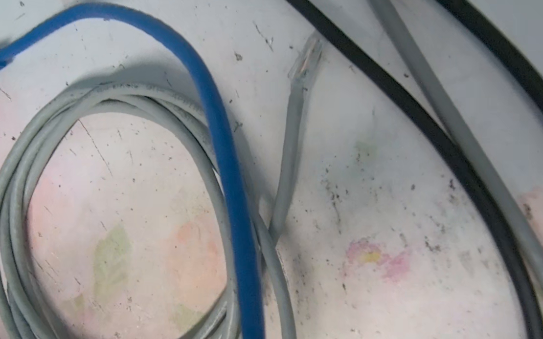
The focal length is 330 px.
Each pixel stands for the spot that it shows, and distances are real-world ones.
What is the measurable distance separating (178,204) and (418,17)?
0.464 ft

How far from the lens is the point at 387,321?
14.6 centimetres

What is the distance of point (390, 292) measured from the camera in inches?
5.76

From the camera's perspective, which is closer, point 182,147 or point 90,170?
point 182,147

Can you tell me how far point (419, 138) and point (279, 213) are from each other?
6.9 centimetres

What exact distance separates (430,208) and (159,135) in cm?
14.3

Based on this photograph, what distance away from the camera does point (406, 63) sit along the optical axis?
0.149 m

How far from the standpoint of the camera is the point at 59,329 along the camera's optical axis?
0.693 ft

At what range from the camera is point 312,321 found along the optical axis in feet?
0.513

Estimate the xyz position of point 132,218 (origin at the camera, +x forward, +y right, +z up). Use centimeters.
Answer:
(19.4, -8.4, -2.8)

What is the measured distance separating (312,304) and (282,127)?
0.270 feet

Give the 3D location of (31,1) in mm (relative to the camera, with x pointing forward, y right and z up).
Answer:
(227, -160, 103)

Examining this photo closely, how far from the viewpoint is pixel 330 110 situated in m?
0.159

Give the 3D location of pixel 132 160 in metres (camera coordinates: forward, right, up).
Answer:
(0.195, -0.083, 0.004)

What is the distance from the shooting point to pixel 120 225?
7.75 inches

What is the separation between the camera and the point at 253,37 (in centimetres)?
17.3

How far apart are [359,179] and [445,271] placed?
5.1cm

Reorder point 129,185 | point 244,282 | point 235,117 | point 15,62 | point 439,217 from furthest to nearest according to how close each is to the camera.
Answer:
point 15,62 → point 129,185 → point 235,117 → point 439,217 → point 244,282

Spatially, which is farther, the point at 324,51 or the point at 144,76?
the point at 144,76

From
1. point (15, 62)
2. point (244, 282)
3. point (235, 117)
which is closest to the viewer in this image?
point (244, 282)

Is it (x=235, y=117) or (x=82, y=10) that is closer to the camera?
(x=235, y=117)

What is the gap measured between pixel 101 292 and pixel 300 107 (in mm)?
163

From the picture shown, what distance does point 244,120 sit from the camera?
17.2cm
